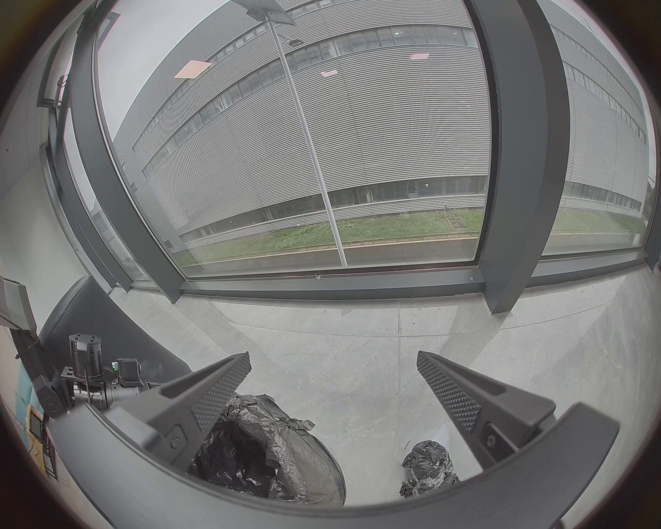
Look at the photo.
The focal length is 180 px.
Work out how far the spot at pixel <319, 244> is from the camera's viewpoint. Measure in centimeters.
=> Around 53.3 centimetres.
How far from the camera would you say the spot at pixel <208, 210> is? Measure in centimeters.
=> Around 54.2 centimetres.
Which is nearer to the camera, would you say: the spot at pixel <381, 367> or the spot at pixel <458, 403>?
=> The spot at pixel <458, 403>.
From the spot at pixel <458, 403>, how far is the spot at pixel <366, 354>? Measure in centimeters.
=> Around 38.5 centimetres.
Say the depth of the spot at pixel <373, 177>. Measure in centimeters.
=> Around 37.7 centimetres.
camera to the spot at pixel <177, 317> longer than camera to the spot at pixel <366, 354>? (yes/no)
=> Yes.
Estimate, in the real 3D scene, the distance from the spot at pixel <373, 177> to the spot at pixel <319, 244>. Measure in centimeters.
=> Around 24.5 centimetres.
